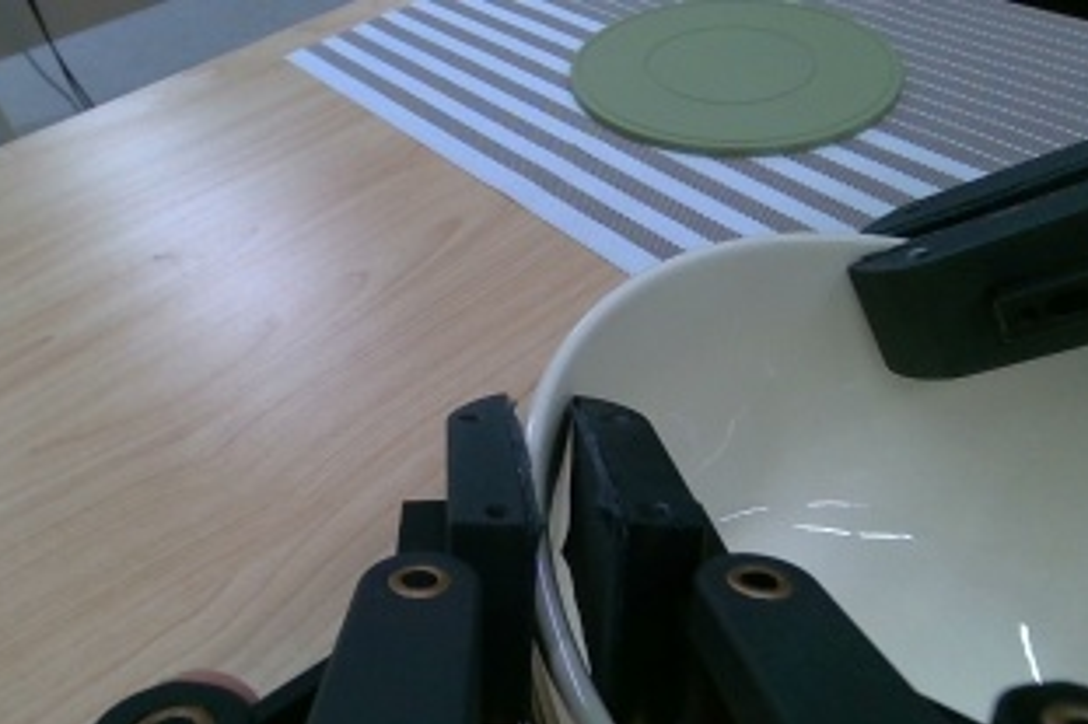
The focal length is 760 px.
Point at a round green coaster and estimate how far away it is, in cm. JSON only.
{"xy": [708, 78], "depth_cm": 37.8}
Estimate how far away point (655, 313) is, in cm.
12.1
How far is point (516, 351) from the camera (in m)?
0.274
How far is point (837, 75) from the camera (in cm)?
36.6
